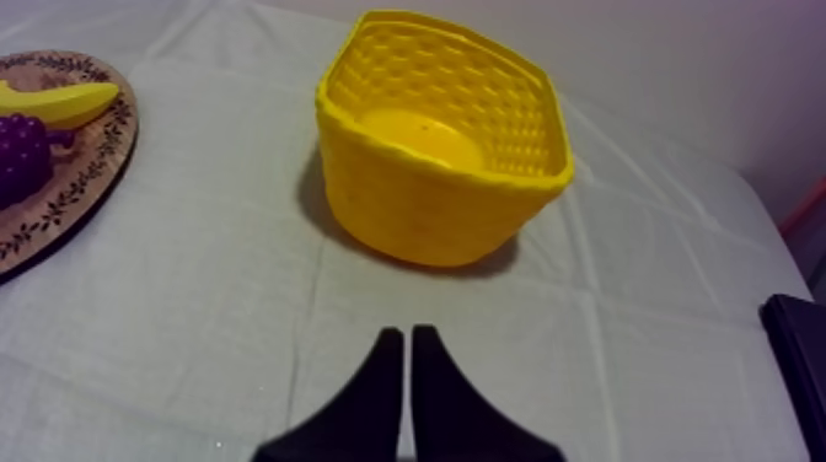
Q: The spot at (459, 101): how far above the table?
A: 3.5 centimetres
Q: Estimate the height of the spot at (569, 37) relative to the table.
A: 7.9 centimetres
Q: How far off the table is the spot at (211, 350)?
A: 0.0 centimetres
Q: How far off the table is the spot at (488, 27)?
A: 5.0 centimetres
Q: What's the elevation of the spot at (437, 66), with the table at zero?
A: 6.2 centimetres
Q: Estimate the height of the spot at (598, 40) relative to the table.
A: 9.2 centimetres
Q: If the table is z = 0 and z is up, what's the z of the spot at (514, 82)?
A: 7.9 centimetres
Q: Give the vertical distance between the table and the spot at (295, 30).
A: 0.0 centimetres
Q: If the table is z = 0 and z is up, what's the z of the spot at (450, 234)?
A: 4.6 centimetres
